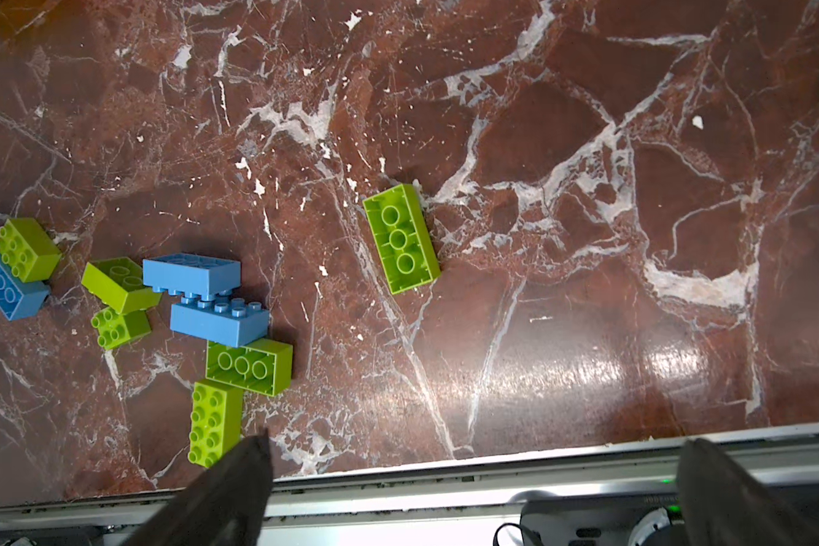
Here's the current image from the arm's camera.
(1) Suppose someone nudged the blue lego at <232, 322> closer to the gripper. In the camera's view, would it shift left or right?
Solution: Right.
(2) In a copy of this image mirrored left-to-right, is the green brick at <392, 210> to the right or left of the blue lego at <232, 322>?
Solution: Left.
(3) Suppose a haze effect is added that grows stronger toward the bottom of the picture; which of the blue lego at <232, 322> or the green brick at <392, 210> looks hazier?
Solution: The blue lego.
